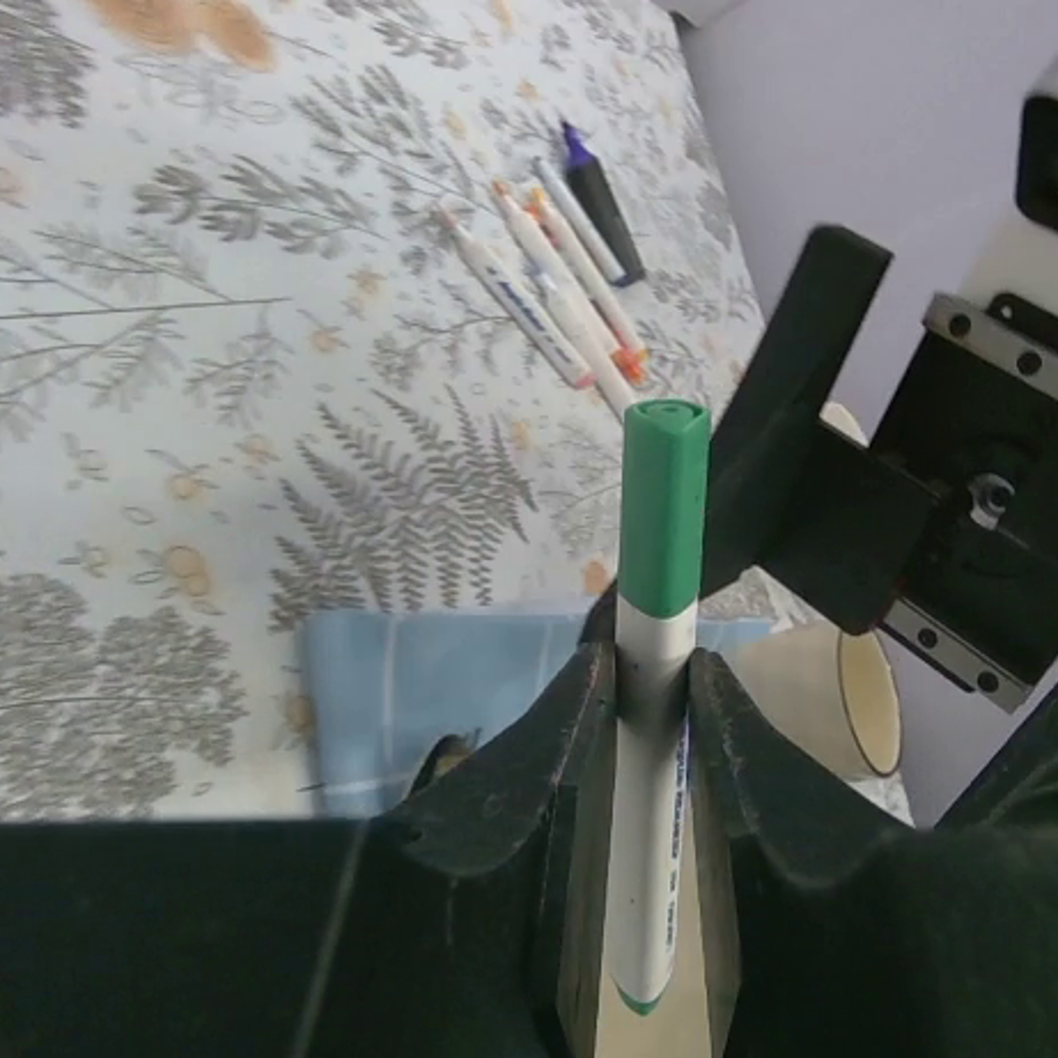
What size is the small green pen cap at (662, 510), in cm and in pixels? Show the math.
Physical span ~ 3.2 cm
Endpoints: (657, 618), (669, 400)
Span in pixels = sqrt((669 - 657)**2 + (618 - 400)**2) = 218 px
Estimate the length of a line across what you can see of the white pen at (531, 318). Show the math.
Physical span ~ 11.0 cm
Endpoints: (440, 211), (587, 384)
Span in pixels = sqrt((587 - 440)**2 + (384 - 211)**2) = 227 px
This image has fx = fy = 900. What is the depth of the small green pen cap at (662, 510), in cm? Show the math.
Depth = focal length * physical span / span in pixels = 900 * 3.2 / 218 = 13.2 cm
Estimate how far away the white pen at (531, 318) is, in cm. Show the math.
Depth = focal length * physical span / span in pixels = 900 * 11.0 / 227 = 43.6 cm
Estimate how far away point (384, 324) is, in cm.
36.6
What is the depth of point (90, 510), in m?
0.249
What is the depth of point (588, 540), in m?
0.451
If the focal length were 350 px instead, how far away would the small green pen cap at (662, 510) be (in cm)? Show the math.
Depth = focal length * physical span / span in pixels = 350 * 3.2 / 218 = 5.1 cm
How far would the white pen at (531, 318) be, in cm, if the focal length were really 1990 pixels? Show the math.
Depth = focal length * physical span / span in pixels = 1990 * 11.0 / 227 = 96.4 cm
